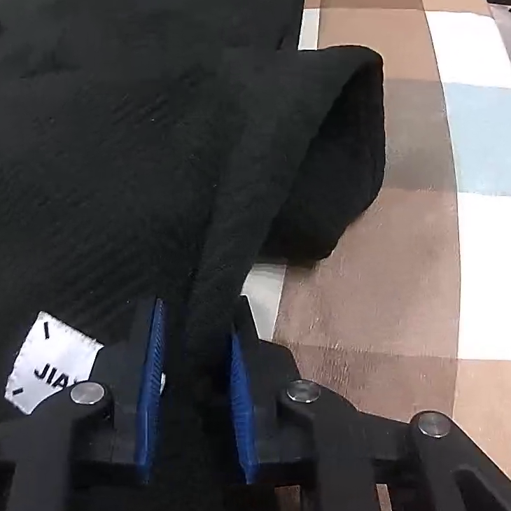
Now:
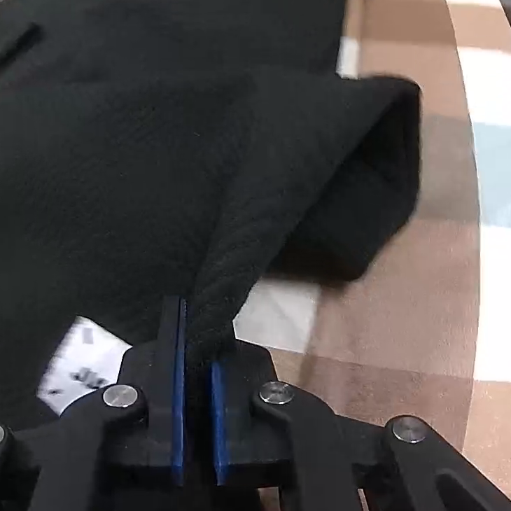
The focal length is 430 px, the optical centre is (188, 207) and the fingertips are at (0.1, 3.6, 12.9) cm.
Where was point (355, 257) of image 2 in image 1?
[326, 234]
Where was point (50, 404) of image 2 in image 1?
[16, 404]
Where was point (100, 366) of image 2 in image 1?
[63, 363]
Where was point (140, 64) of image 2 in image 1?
[96, 49]
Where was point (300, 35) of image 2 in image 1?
[262, 10]
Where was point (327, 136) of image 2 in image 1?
[295, 112]
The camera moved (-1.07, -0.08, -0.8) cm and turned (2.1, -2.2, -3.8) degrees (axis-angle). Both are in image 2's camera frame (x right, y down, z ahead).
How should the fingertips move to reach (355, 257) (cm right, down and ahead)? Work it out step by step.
In image 1: (326, 234)
Lens distortion: too large to triangulate
Depth by eye: about 14.8 cm
Right of the camera: about 6.1 cm
Down from the camera: about 1.8 cm
From the fingertips = (right, down, depth) - fingertips = (6.1, 1.8, 14.8) - (0.1, 3.6, 12.9) = (6.0, -1.8, 1.9) cm
Between the fingers? no
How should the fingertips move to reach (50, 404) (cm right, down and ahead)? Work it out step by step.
In image 1: (16, 404)
Lens distortion: too large to triangulate
Depth by eye: about 14.7 cm
Right of the camera: about -5.3 cm
Down from the camera: about 7.6 cm
From the fingertips = (right, down, depth) - fingertips = (-5.3, 7.6, 14.7) - (0.1, 3.6, 12.9) = (-5.4, 4.0, 1.8) cm
Between the fingers? no
